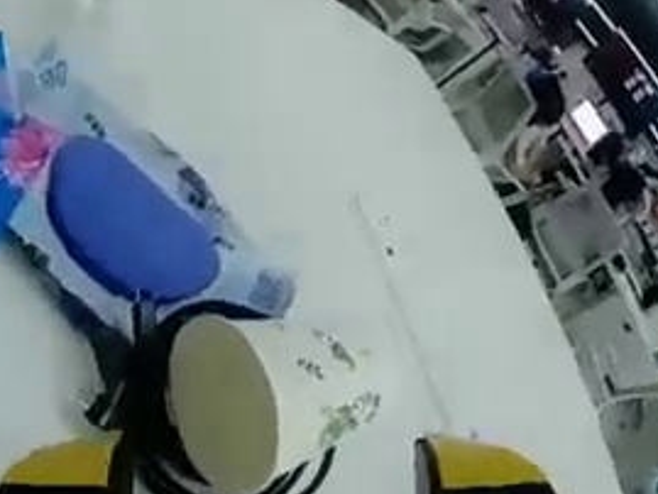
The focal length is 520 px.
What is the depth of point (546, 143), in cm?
247.8
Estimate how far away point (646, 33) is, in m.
4.24
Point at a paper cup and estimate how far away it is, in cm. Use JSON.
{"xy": [267, 394], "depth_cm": 16.6}
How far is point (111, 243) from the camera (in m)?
0.24
